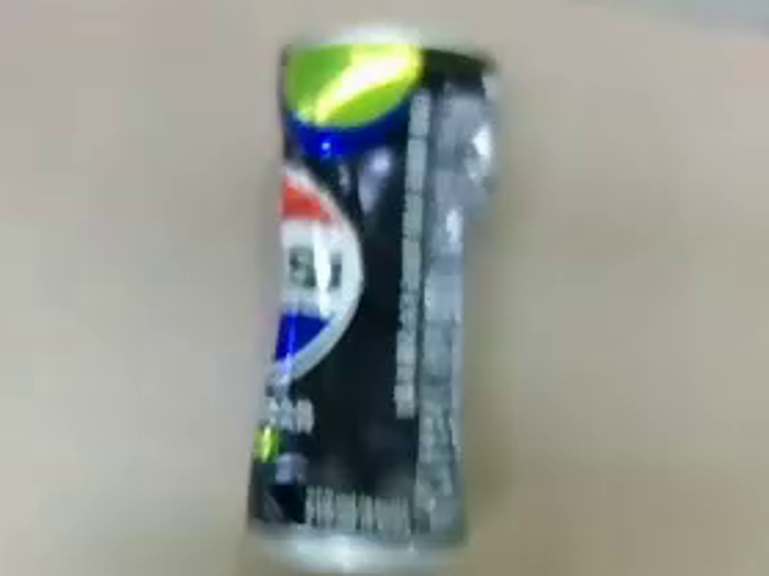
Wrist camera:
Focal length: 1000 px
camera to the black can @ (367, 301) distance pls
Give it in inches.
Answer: Close to 8.3in.
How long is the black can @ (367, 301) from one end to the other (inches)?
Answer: around 4.5in
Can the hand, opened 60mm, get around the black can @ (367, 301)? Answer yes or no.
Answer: yes
